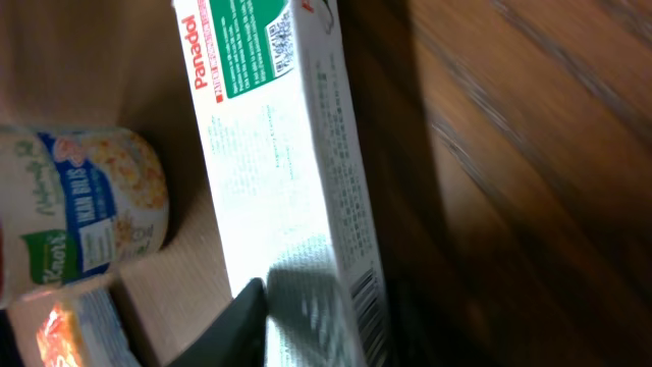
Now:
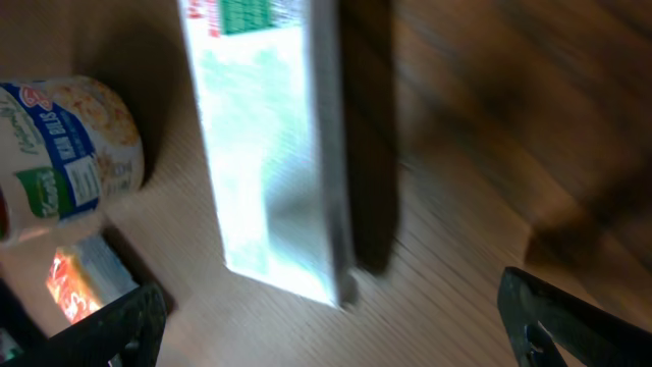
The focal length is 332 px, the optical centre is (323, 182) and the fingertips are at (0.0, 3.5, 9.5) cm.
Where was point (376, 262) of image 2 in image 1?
out of view
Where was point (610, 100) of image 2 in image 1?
out of view
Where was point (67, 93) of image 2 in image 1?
[103, 148]
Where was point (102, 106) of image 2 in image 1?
[135, 164]
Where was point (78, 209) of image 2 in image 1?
[85, 274]
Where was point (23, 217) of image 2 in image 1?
[20, 282]
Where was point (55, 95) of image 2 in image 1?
[90, 149]
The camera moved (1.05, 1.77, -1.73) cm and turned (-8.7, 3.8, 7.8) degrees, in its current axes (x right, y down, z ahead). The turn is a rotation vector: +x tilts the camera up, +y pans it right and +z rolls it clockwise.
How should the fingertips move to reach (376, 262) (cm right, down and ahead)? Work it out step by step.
In image 1: out of view, so can't triangulate
Depth ≈ 12.6 cm
Right of the camera = (x − centre x) × depth / focal length = (376 − 323) × 12.6 / 332 = 2.0 cm
Down from the camera = (y − centre y) × depth / focal length = (262 − 182) × 12.6 / 332 = 3.0 cm
Offset = (right, down, depth) − fingertips = (2.0, 3.0, 12.6) − (0.0, 3.5, 9.5) = (2.0, -0.5, 3.1) cm
Is that point where the fingertips would close? no
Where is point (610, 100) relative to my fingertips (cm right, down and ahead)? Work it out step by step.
In image 1: out of view, so can't triangulate
Depth ≈ 8.0 cm
Right of the camera ≈ 7.1 cm
Down from the camera ≈ -2.0 cm
Offset = (right, down, depth) − fingertips = (7.1, -2.0, 8.0) − (0.0, 3.5, 9.5) = (7.1, -5.5, -1.5) cm
Is that point where the fingertips would close? no
